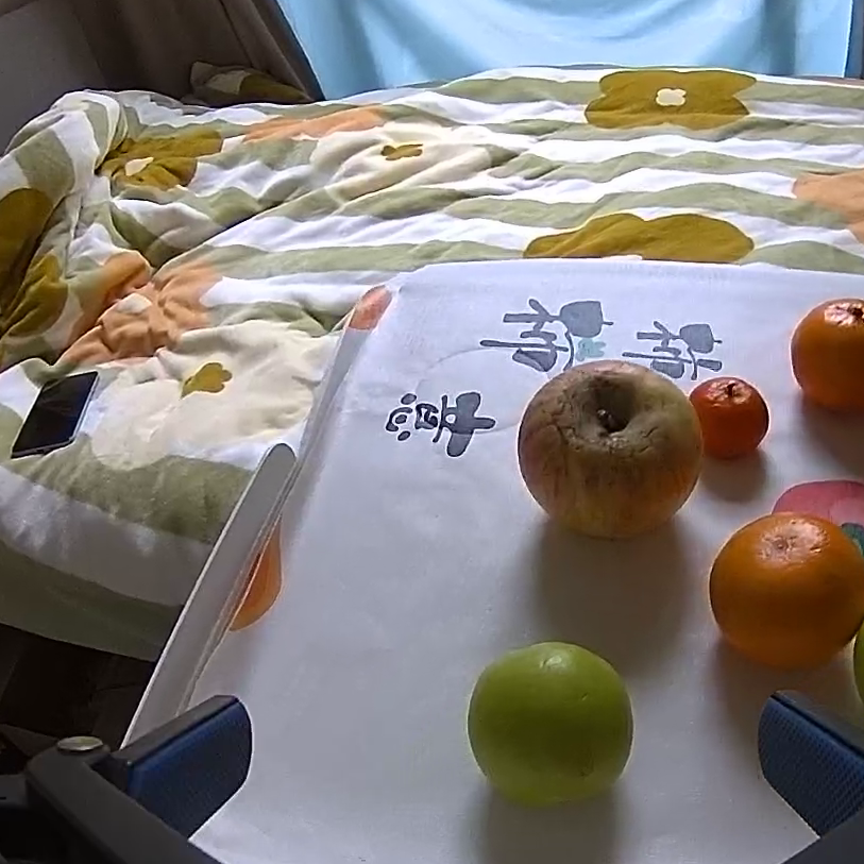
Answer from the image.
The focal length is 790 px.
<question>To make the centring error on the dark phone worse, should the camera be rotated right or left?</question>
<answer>right</answer>
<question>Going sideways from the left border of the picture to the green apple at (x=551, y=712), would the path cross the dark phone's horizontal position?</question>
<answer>yes</answer>
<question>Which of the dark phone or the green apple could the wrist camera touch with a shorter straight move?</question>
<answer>the green apple</answer>
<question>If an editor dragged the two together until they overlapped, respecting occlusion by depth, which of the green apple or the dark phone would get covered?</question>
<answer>the dark phone</answer>
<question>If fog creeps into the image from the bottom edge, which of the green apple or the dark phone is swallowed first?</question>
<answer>the green apple</answer>
